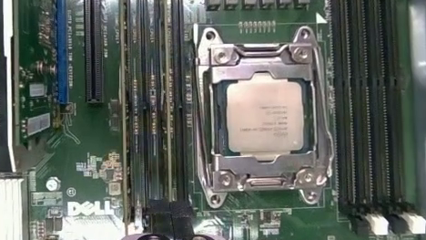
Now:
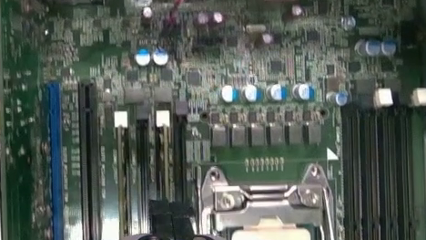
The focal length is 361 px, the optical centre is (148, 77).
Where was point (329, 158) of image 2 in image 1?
[318, 22]
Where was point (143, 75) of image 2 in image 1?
out of view
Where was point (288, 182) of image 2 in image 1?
[279, 42]
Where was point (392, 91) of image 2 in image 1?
out of view
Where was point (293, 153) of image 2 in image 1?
[284, 17]
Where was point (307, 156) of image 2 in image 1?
[297, 20]
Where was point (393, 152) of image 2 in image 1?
[378, 15]
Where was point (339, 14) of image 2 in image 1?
out of view
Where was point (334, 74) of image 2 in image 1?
out of view
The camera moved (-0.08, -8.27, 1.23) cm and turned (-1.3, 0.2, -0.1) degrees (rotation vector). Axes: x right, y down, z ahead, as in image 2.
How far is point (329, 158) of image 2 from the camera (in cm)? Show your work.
In image 1: (318, 22)
Lens distortion: small
Corrected for the turn = (318, 22) rotated by (1.3, -0.2, 0.1) degrees = (317, 14)
Shift in y = 14 − 158 = -144 px
Pixels from centre = 14 − 77 = -63 px
Depth = (focal length × move down − pixels from centre × move ahead) / shift = (361 × (-8.27) − (-63) × 1.23) / (-144) = (-2985.47 − (-77.49)) / (-144) = -2907.98 / (-144) = 20.2 cm
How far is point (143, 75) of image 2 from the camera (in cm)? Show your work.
In image 1: out of view, so can't triangulate
Estimated depth ≈ 19.8 cm
